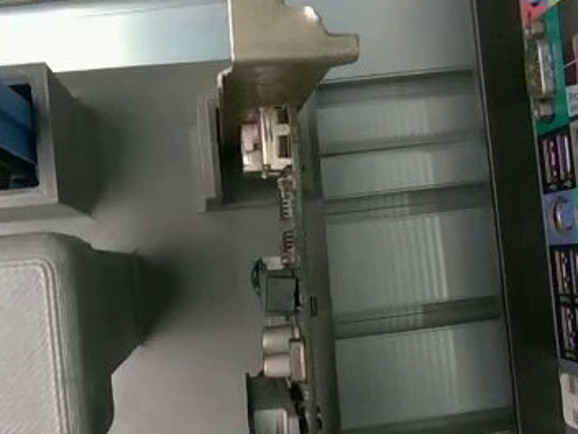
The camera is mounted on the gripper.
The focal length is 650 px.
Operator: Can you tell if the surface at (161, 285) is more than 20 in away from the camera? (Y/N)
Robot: N
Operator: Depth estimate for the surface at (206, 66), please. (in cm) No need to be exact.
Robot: roughly 22 cm
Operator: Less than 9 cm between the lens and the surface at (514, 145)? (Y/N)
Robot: N
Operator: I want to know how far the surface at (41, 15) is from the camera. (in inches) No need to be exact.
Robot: roughly 9 in
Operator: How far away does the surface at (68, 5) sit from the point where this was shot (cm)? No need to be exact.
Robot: roughly 22 cm
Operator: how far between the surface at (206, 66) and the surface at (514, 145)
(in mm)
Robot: roughly 103 mm
